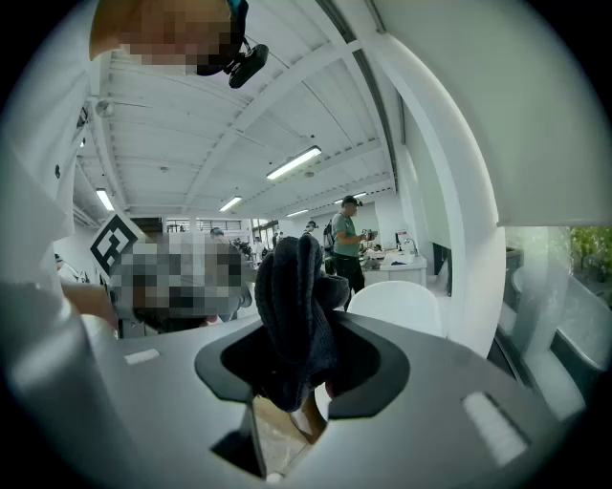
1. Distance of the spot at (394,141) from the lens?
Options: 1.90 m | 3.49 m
1.90 m
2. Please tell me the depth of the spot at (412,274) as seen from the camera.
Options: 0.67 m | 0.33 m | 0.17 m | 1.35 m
1.35 m
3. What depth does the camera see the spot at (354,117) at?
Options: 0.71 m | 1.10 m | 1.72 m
1.72 m
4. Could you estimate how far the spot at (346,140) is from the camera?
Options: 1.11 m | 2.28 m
2.28 m
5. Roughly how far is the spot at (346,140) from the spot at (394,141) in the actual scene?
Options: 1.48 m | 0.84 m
0.84 m
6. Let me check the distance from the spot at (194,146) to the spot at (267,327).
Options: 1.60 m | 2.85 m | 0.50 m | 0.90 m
2.85 m
